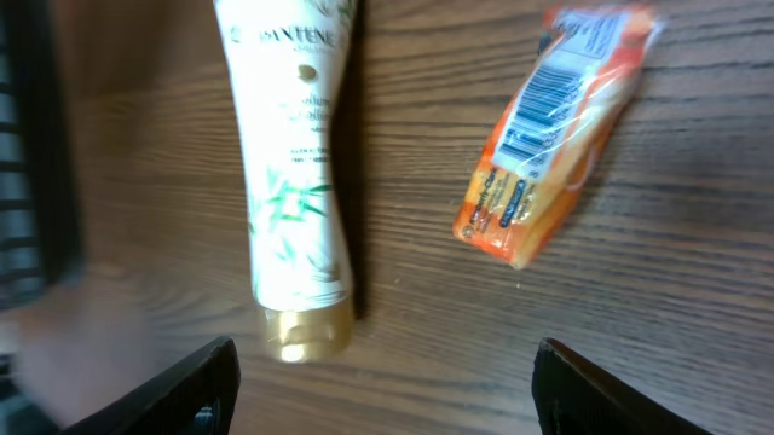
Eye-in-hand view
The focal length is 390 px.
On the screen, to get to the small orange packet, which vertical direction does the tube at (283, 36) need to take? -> down
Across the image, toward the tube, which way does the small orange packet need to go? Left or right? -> left
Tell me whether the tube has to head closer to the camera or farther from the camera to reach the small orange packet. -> closer
